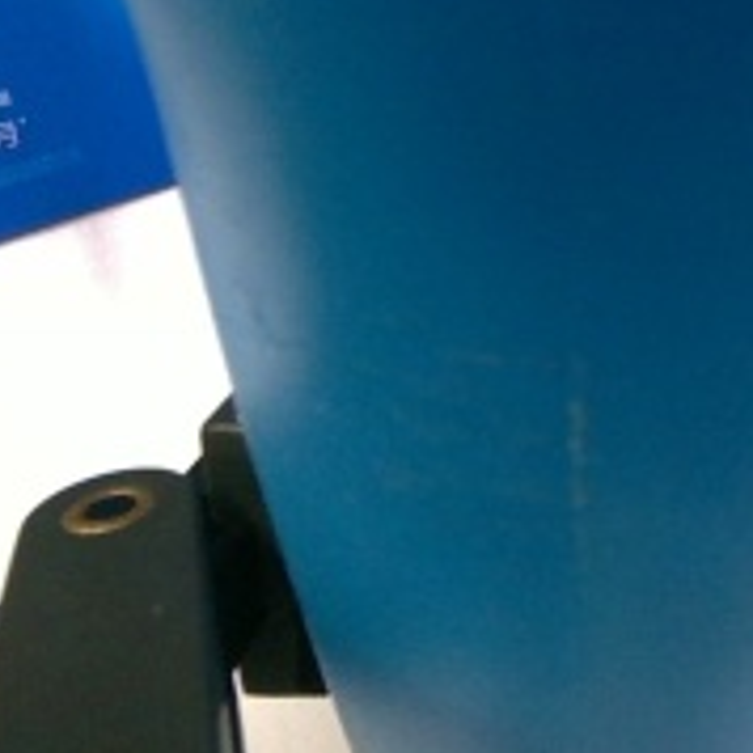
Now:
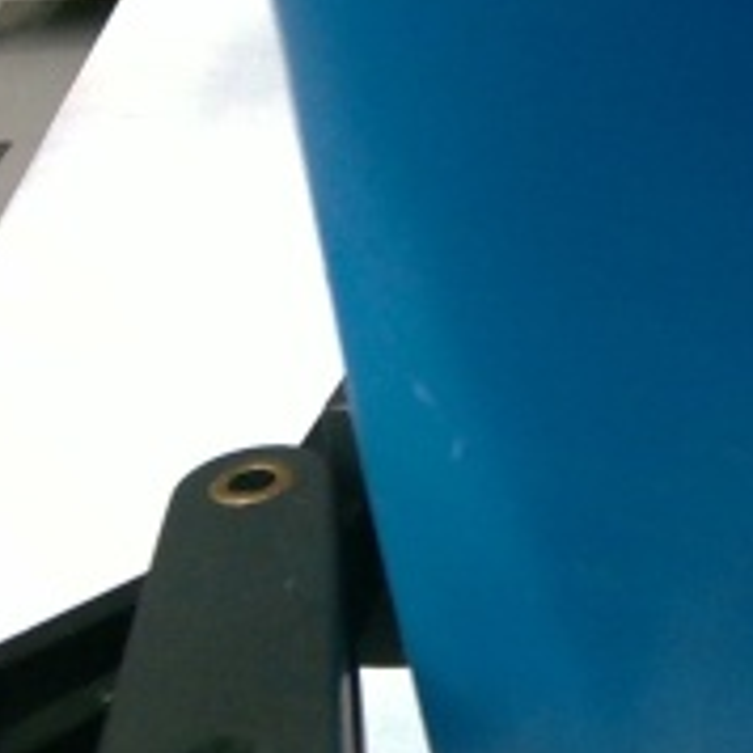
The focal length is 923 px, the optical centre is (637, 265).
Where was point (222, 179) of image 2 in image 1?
out of view
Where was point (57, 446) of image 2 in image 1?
out of view
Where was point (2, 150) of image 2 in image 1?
out of view
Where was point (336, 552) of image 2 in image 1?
on the gripper
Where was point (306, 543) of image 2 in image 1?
on the gripper
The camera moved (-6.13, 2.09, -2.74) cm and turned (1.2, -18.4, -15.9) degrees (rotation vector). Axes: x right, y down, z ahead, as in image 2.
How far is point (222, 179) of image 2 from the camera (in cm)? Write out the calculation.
In image 1: out of view, so can't triangulate
Estimated depth ≈ 26.7 cm
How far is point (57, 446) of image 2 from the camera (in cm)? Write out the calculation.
In image 1: out of view, so can't triangulate
Estimated depth ≈ 19.0 cm
